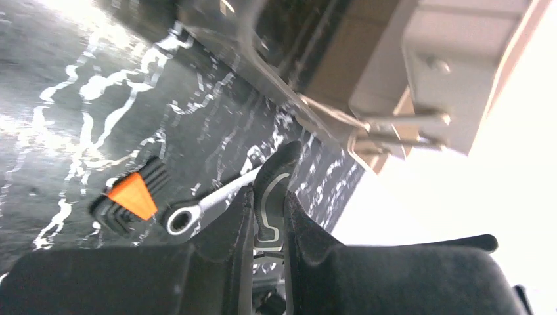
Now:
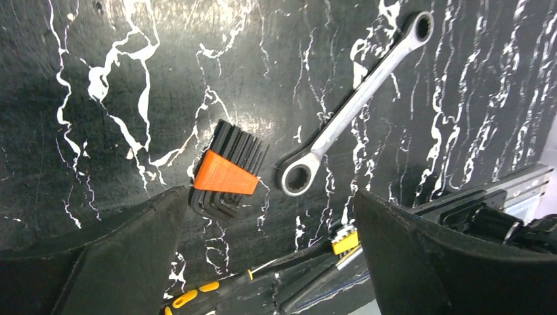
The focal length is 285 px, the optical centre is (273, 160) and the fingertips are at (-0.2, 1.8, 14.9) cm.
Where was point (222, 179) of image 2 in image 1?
[132, 198]
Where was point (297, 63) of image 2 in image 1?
[218, 142]
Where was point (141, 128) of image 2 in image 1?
[100, 133]
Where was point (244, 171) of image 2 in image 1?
[150, 198]
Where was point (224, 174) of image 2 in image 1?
[136, 195]
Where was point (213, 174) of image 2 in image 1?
[129, 191]
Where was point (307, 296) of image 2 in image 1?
out of view
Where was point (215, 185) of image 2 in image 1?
[124, 200]
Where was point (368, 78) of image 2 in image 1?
[251, 171]
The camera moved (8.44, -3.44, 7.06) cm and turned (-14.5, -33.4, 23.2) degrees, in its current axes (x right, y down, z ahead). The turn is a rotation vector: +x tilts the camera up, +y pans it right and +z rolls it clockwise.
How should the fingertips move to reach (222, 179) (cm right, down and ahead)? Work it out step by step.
Same point in image 1: (132, 198)
Lens distortion: small
Corrected for the turn = (132, 198) rotated by (14.5, 33.4, -23.2) degrees = (315, 140)
Parallax in x = 315 − 222 = 93 px
Pixels from centre = 315 − 273 = 42 px
Depth = (focal length × move right − pixels from centre × move ahead) ÷ parallax = (285 × 8.44 − 42 × 7.06) ÷ 93 = (2405.4 − 296.52) ÷ 93 = 2108.88 ÷ 93 = 22.7 cm
Right of the camera = (x − centre x) × depth ÷ focal length = (222 − 273) × 22.7 ÷ 285 = -4.1 cm
Down from the camera = (y − centre y) × depth ÷ focal length = (179 − 160) × 22.7 ÷ 285 = 1.5 cm
From the fingertips = (right, down, depth) − fingertips = (-4.1, 1.5, 22.7) − (-0.2, 1.8, 14.9) = (-3.9, -0.3, 7.8) cm
Between the fingers? no
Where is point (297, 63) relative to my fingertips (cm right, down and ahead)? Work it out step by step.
Same point in image 1: (218, 142)
Lens distortion: small
Corrected for the turn = (218, 142) rotated by (14.5, 33.4, -23.2) degrees = (369, 53)
Parallax in x = 369 − 297 = 72 px
Pixels from centre = 369 − 273 = 96 px
Depth = (focal length × move right − pixels from centre × move ahead) ÷ parallax = (285 × 8.44 − 96 × 7.06) ÷ 72 = (2405.4 − 677.76) ÷ 72 = 1727.64 ÷ 72 = 24.0 cm
Right of the camera = (x − centre x) × depth ÷ focal length = (297 − 273) × 24.0 ÷ 285 = 2.0 cm
Down from the camera = (y − centre y) × depth ÷ focal length = (63 − 160) × 24.0 ÷ 285 = -8.2 cm
From the fingertips = (right, down, depth) − fingertips = (2.0, -8.2, 24.0) − (-0.2, 1.8, 14.9) = (2.2, -10.0, 9.1) cm
Between the fingers? no
